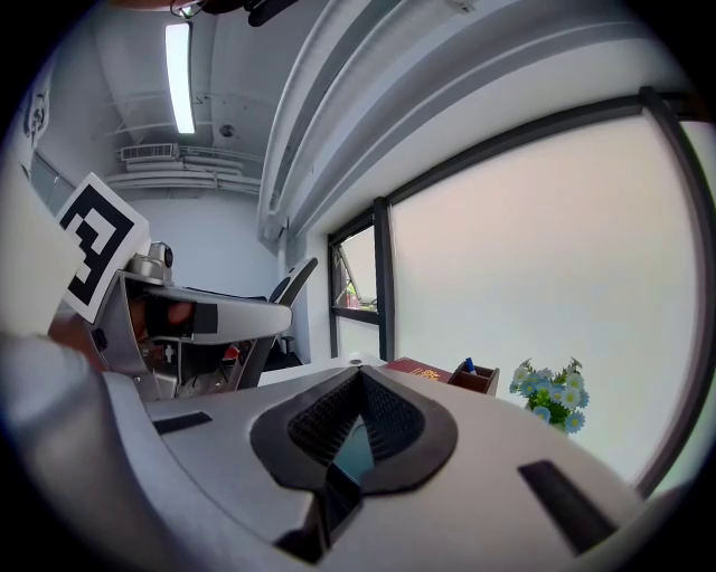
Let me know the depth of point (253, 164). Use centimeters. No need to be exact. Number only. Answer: 208
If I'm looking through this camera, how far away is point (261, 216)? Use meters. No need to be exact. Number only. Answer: 1.65
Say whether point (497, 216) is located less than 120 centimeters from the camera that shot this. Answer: Yes.
